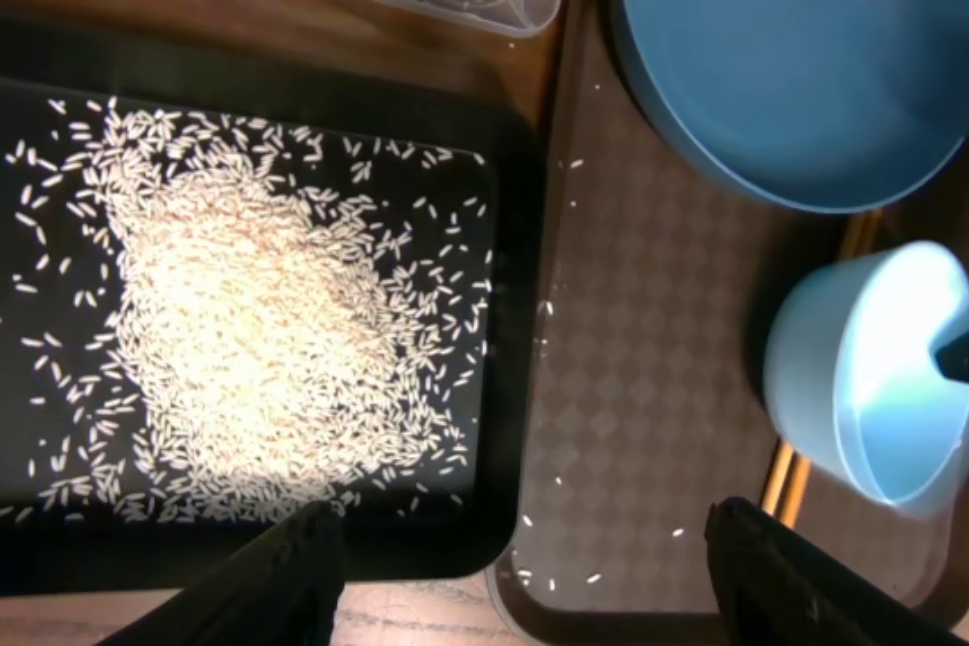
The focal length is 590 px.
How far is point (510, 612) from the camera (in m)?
0.261
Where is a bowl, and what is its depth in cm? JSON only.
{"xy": [872, 415], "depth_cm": 30.1}
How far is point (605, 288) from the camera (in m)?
0.280
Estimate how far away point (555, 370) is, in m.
0.274
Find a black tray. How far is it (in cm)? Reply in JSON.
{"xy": [4, 557], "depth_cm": 20.3}
